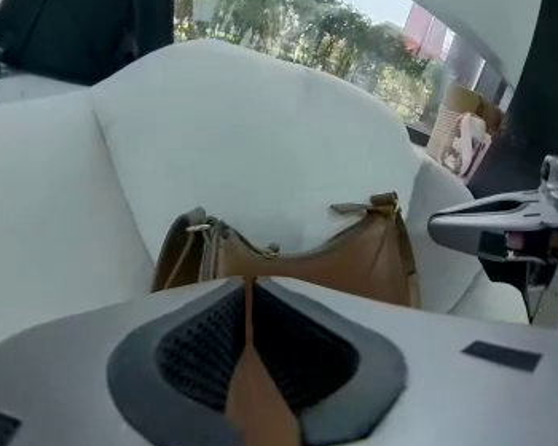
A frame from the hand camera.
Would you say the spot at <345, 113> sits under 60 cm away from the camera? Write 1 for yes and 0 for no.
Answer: 1
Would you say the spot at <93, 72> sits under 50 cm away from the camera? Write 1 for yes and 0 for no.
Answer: 1
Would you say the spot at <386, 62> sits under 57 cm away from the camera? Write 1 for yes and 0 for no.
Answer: 0
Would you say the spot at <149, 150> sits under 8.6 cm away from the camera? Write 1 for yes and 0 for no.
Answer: 0
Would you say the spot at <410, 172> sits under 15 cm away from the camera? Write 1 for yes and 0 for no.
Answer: 0
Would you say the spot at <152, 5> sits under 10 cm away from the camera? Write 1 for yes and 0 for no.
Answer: 0
